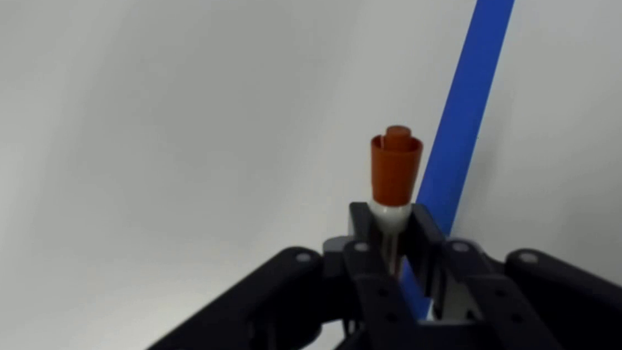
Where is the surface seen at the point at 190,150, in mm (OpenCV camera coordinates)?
(-81, -17, 274)

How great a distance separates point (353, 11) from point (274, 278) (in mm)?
235

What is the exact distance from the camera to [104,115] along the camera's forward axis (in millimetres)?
292

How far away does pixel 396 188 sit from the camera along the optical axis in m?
0.148

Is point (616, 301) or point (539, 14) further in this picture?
point (539, 14)

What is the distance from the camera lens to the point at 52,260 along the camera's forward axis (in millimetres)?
262

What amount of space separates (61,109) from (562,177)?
337 millimetres

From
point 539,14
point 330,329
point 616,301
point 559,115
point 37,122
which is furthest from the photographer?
point 37,122

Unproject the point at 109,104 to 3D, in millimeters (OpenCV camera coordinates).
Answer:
(-145, -51, 294)

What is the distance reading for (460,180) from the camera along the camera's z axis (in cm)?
24.3

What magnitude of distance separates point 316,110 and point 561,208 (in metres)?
0.157

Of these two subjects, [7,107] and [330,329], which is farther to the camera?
[7,107]

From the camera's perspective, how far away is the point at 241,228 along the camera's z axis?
251 millimetres

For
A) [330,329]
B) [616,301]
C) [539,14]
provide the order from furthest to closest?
1. [539,14]
2. [330,329]
3. [616,301]

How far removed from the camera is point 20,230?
0.891 ft

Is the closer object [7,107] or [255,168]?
[255,168]

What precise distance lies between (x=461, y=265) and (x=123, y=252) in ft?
0.707

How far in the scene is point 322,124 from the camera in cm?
26.7

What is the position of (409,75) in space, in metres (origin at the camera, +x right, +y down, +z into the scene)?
(0.065, -0.065, 0.270)

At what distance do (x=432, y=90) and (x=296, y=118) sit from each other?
0.090 m

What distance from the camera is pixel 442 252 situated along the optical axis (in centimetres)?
12.8

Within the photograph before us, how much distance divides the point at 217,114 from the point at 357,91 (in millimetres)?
96

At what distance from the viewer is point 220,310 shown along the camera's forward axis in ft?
0.317
